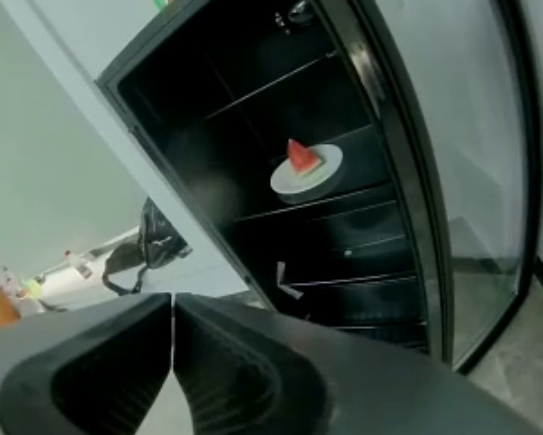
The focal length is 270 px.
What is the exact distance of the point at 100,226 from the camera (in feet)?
3.875

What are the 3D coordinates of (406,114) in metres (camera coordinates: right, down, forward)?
(0.134, -0.091, 0.256)

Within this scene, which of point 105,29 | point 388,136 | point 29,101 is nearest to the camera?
point 388,136

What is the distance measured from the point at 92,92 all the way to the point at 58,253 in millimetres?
1163

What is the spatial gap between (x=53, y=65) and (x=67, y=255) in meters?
1.123

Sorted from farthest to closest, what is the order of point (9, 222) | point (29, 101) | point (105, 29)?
point (9, 222), point (29, 101), point (105, 29)

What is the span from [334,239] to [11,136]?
4.784 feet

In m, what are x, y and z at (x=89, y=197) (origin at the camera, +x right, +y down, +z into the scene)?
(-0.828, -0.065, 1.072)

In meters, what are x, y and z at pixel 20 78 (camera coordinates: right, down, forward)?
(-0.994, -0.546, 0.696)

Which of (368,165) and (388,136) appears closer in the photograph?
(388,136)

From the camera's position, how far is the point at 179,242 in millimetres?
1088

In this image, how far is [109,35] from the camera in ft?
1.866

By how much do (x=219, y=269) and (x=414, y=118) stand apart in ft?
3.339

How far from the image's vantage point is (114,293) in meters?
1.321

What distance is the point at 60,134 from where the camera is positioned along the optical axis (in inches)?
33.94

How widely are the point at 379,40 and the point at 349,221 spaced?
64.1 cm

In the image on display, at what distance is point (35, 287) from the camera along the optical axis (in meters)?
1.497

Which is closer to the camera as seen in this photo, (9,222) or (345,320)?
(345,320)

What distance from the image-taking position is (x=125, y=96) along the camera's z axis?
1.229 feet

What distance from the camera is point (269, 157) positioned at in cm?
71.3

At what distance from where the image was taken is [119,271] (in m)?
1.238

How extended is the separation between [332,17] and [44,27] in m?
0.920

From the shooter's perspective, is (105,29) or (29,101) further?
(29,101)
